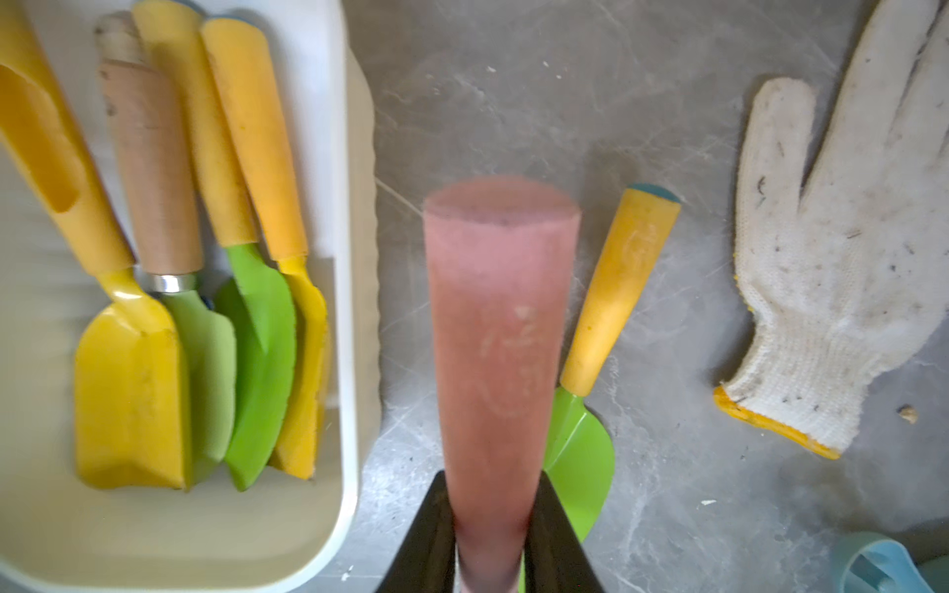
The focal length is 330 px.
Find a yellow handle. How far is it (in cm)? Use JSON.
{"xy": [647, 211], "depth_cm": 14.5}
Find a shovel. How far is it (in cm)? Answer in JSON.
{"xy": [133, 447], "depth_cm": 16.8}
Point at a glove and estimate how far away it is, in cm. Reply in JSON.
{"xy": [841, 248], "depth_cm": 17.6}
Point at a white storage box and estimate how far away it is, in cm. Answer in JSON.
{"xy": [215, 538], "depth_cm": 15.1}
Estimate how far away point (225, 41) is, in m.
0.14
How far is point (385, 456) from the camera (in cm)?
19.5
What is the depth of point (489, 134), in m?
0.18
